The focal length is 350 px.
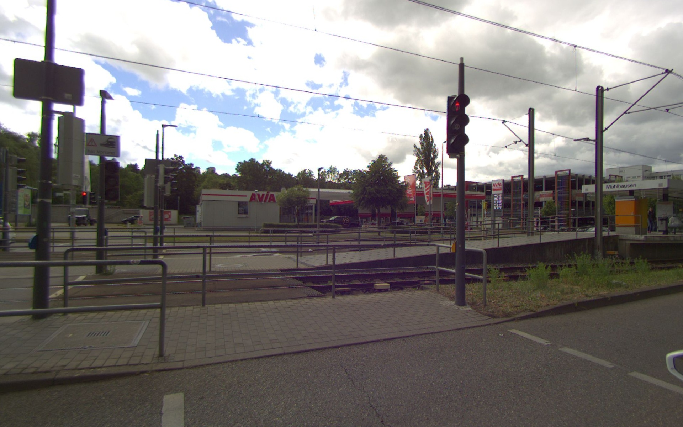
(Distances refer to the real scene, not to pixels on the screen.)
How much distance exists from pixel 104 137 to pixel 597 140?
18290 millimetres

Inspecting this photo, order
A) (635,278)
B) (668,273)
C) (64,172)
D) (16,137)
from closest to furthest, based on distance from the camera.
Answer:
(64,172) → (635,278) → (668,273) → (16,137)

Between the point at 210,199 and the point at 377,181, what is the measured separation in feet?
62.7

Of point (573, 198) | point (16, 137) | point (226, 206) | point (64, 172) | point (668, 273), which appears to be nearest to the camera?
point (64, 172)

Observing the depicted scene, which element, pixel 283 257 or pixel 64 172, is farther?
pixel 283 257

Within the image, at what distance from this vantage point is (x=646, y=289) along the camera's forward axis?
23.7ft

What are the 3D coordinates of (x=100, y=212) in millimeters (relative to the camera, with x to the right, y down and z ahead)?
(-46151, -562, 66452)

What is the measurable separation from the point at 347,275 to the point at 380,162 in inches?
1016

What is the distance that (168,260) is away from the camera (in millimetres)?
10343

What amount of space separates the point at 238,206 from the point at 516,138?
30465 millimetres

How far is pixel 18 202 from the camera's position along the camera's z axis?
34897mm

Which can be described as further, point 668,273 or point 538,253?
point 538,253

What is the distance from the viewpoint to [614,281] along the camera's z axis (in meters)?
7.66

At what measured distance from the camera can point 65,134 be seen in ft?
15.1

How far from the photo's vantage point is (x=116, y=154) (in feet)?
27.0

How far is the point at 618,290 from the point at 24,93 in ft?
33.1

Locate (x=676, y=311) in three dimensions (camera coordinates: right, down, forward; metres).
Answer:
(5.59, 1.54, 5.90)

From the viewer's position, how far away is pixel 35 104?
444 centimetres

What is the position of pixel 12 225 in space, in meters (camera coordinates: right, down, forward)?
(-12.65, 0.36, 13.35)

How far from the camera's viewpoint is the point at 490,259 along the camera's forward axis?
13307 mm

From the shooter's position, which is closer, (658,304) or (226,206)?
(658,304)

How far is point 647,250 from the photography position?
17.3m

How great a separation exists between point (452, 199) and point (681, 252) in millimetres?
20988
